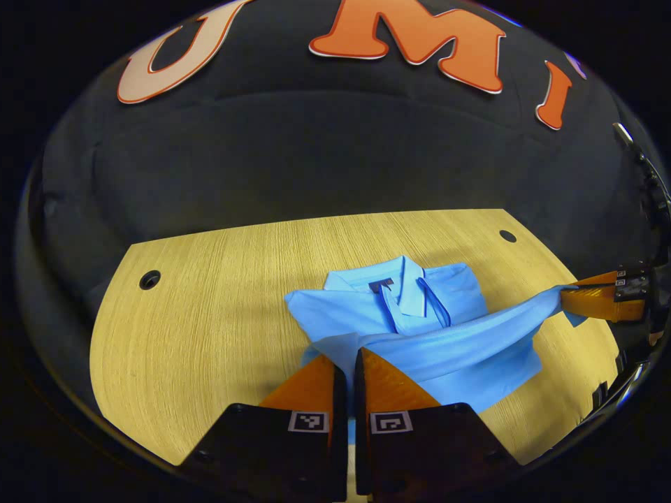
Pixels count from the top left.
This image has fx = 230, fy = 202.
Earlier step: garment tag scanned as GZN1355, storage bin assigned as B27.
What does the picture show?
A light blue collared shirt lies on a pale wood-grain table in front of a black backdrop with large orange letters, while grippers hold parts of it.

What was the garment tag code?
The garment tag code was GZN1355.

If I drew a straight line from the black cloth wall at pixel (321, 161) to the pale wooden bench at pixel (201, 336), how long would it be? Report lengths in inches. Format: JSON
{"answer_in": 15.3}

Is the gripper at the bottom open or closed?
The gripper is closed, pinching the fabric.

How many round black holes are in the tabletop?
Two round holes.

